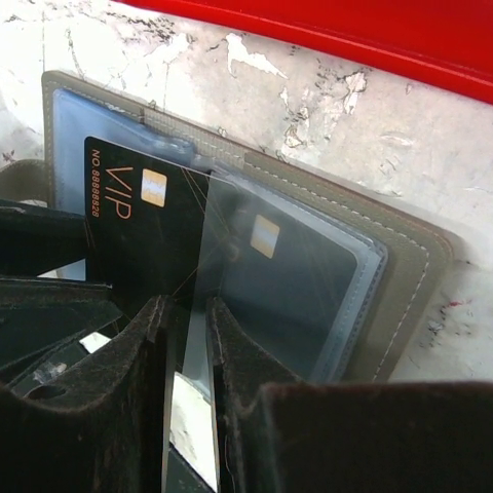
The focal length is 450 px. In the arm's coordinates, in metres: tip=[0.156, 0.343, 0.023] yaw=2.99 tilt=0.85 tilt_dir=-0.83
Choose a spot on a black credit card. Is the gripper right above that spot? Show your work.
Black credit card: pixel (144, 192)
Going straight down, the gripper lands at: (196, 302)
Error right in the picture: about -0.016 m
Error up in the picture: about 0.037 m
Picture right, in the arm's axes = (cos(yaw), sin(yaw)) = (cos(2.99), sin(2.99)) = (-0.989, 0.151)
Picture up, in the arm's axes = (-sin(yaw), cos(yaw)) = (-0.151, -0.989)
Move = error right * picture right + error up * picture up = -0.016 * (-0.989, 0.151) + 0.037 * (-0.151, -0.989) = (0.010, -0.039) m
Goal = tip + move = (0.156, 0.343) + (0.010, -0.039) = (0.166, 0.304) m
Distance to move = sqrt(0.010^2 + (-0.039)^2) = 0.040 m
Lined up (within 0.02 m)? 0.040 >= 0.02, so no
